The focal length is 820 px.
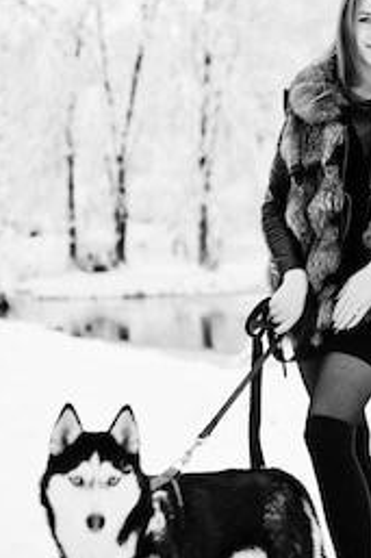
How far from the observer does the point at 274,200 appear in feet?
9.17

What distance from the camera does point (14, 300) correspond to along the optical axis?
19.0 metres

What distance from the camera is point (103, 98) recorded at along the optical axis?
22.9 metres

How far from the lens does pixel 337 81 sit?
8.76 ft

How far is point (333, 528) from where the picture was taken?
8.18ft

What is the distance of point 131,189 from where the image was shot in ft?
83.0

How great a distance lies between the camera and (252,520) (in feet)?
8.16

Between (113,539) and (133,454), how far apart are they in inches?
8.4

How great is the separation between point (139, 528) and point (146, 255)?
77.2 ft

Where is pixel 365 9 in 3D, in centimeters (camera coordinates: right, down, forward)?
(58, -88, 259)

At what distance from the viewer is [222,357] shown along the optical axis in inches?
444

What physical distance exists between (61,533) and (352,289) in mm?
1022

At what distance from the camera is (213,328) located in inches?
558

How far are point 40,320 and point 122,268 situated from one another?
6261 mm

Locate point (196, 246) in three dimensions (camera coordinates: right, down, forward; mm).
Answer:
(310, -916, 23078)

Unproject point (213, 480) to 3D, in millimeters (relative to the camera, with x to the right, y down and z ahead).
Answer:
(88, 602, 2528)

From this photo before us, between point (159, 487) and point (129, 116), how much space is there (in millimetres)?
20424

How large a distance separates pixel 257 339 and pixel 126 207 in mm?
19914
